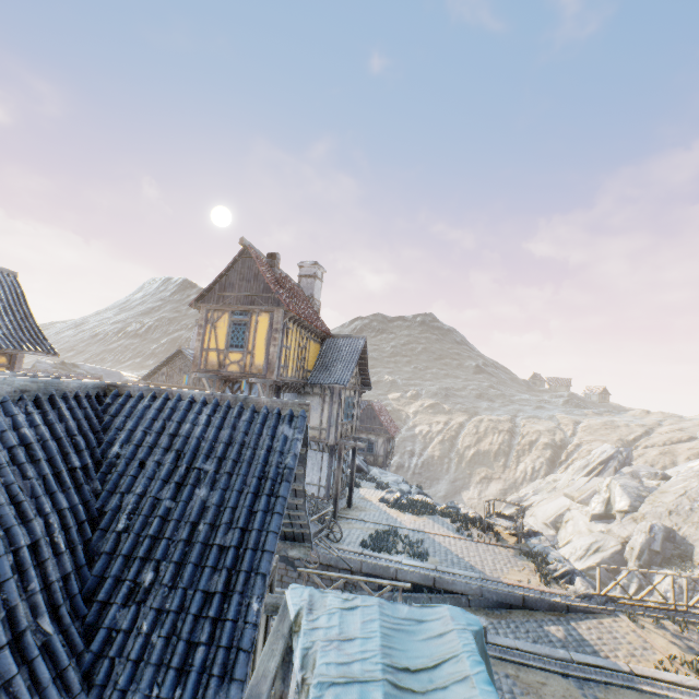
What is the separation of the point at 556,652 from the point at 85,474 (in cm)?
1247

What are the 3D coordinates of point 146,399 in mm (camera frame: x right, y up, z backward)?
(-2946, -723, -5082)

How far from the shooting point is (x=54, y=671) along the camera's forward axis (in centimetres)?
282

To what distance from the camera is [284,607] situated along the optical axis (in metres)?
5.72

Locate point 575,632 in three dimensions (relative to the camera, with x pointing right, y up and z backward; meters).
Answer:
(7.28, -9.15, -11.29)

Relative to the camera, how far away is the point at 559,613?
12297 millimetres

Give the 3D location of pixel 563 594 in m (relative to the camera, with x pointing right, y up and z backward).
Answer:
(7.75, -8.90, -12.68)

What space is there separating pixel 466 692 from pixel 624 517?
39.2m

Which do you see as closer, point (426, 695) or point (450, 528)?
point (426, 695)

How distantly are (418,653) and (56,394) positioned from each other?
6.10 metres

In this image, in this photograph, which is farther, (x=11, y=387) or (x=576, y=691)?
(x=576, y=691)

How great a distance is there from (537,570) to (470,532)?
13.5ft

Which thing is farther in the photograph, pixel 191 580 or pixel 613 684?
pixel 613 684

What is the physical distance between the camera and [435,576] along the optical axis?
13.4 metres

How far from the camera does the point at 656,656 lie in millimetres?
10078

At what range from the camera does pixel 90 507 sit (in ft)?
12.8

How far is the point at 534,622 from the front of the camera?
1195 cm

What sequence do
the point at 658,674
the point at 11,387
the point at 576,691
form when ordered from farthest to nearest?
the point at 658,674 > the point at 576,691 > the point at 11,387

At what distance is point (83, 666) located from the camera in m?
2.99

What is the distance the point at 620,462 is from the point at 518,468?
54.2ft

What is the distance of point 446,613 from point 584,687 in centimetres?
639

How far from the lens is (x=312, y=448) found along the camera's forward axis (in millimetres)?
18922

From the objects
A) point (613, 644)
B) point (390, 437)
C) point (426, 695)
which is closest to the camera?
point (426, 695)
